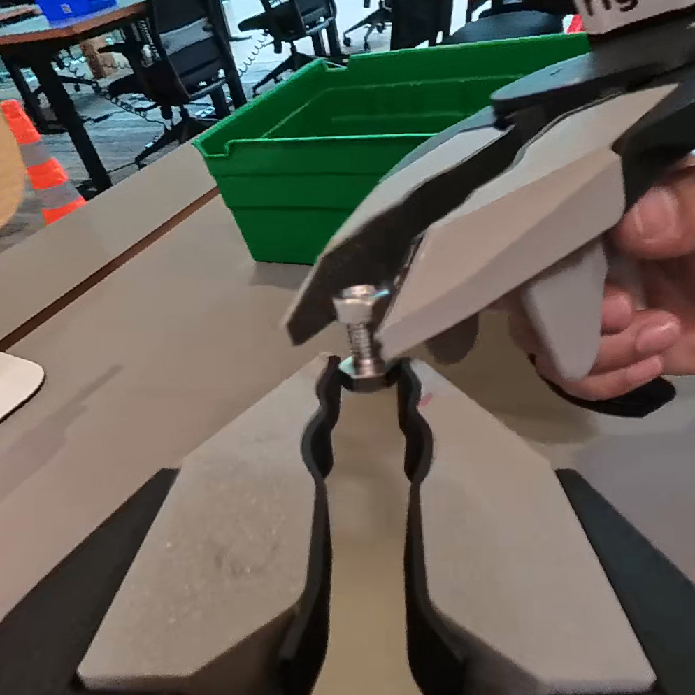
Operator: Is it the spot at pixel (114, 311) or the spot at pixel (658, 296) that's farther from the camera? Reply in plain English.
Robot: My answer is the spot at pixel (114, 311).
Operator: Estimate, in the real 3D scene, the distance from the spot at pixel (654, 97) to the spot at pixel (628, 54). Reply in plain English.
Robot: Roughly 4.4 centimetres.
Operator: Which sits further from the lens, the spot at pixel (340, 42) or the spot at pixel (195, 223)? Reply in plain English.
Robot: The spot at pixel (340, 42), by depth.
